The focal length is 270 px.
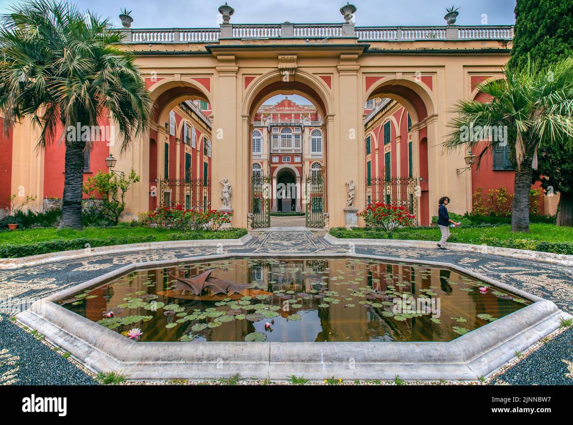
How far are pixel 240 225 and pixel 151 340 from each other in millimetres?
10976

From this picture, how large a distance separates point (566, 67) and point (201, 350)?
11495 mm

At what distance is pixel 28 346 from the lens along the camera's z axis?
2467 mm

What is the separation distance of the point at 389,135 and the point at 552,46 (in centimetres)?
1179

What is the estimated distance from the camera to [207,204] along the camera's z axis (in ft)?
60.9

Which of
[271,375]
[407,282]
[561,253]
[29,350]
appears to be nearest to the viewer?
[271,375]

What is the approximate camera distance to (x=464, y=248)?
806 centimetres

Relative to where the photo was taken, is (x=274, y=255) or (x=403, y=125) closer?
(x=274, y=255)

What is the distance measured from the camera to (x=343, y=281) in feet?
14.8

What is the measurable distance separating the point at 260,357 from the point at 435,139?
14.8 m

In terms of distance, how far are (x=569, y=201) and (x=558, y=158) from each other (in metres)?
1.69

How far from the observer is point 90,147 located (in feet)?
31.0

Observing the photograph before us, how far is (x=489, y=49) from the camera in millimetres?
13359

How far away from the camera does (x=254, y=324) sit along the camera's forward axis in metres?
2.84

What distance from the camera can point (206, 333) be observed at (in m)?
2.59

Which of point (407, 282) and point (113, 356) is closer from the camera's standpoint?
point (113, 356)

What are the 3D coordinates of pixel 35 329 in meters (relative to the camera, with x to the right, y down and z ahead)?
(-2.61, 1.21, 2.80)

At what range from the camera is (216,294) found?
3748 mm

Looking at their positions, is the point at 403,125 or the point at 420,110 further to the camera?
the point at 403,125

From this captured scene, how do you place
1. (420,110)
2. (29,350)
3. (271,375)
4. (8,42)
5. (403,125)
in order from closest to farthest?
1. (271,375)
2. (29,350)
3. (8,42)
4. (420,110)
5. (403,125)

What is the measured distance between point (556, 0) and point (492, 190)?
24.9ft

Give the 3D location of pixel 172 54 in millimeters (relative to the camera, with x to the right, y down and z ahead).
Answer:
(-5751, -7942, 13625)

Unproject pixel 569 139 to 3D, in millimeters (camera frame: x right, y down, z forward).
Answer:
(7643, -1966, 7297)
